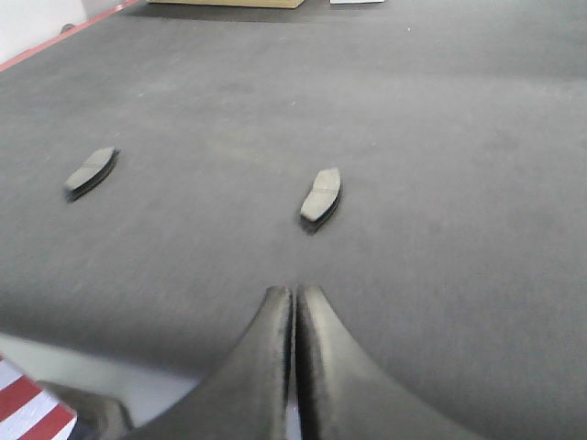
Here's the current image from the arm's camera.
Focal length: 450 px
does point (184, 392) exceed 20 in in distance from the camera
Write 1 for yes and 0 for no.
Answer:
0
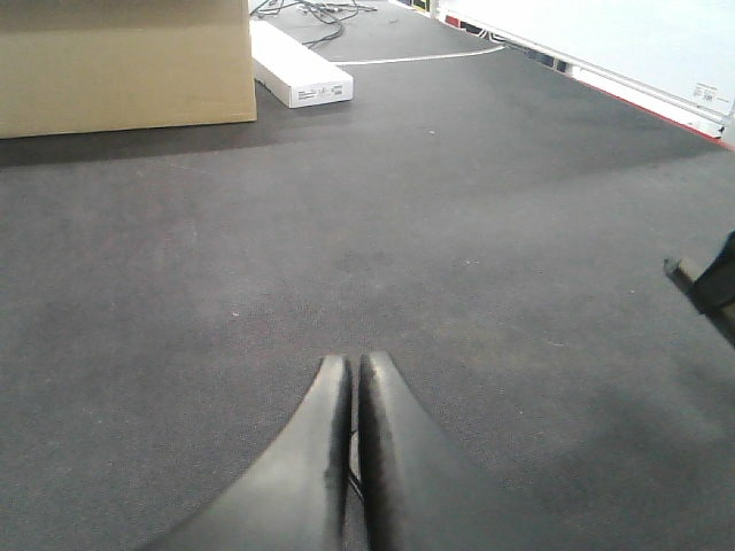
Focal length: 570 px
does point (227, 287) exceed 50 in in distance from the camera
Write 1 for yes and 0 for no.
Answer:
0
